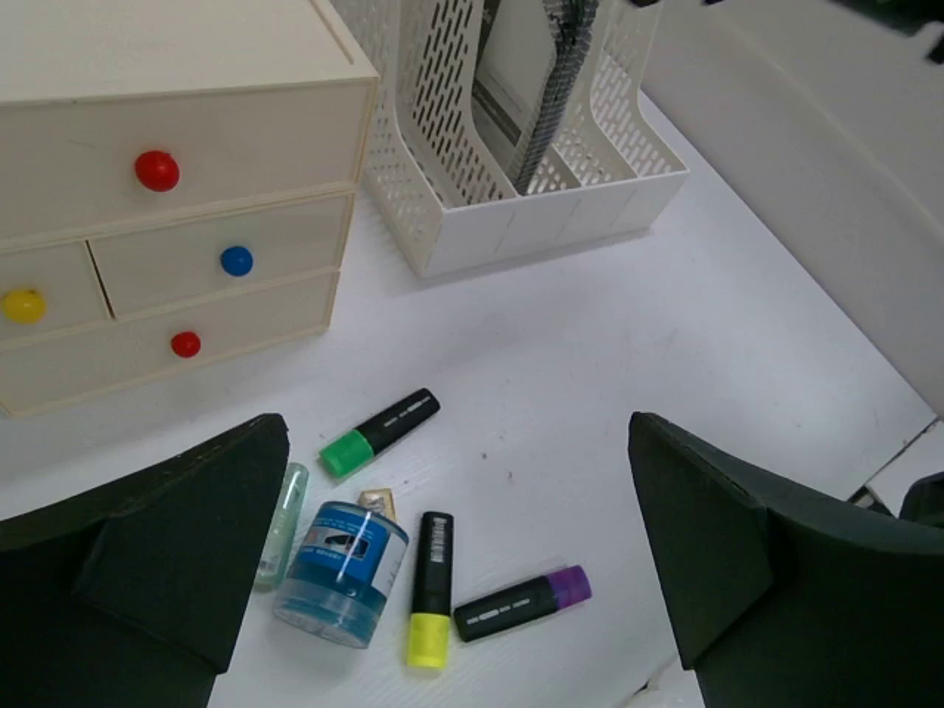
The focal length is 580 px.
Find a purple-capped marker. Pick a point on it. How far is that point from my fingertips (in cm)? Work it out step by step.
Where the fingertips would meet: at (453, 425), depth ≈ 14.9 cm
Purple-capped marker: at (524, 602), depth ≈ 41.0 cm
Ahead = object depth - fingertip depth = 41.0 - 14.9 = 26.1 cm
Right of the fingertips ≈ 4.0 cm
Down from the fingertips ≈ 15.5 cm
Distance = sqrt(ahead^2 + right^2 + down^2) = sqrt(26.1^2 + 4.0^2 + 15.5^2) = 30.6 cm
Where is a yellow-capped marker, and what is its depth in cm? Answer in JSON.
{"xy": [429, 589], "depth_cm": 39.5}
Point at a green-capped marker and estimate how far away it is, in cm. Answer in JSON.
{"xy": [381, 431], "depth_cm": 44.3}
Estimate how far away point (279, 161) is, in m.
0.315
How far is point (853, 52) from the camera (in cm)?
65.7
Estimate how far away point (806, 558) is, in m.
0.070
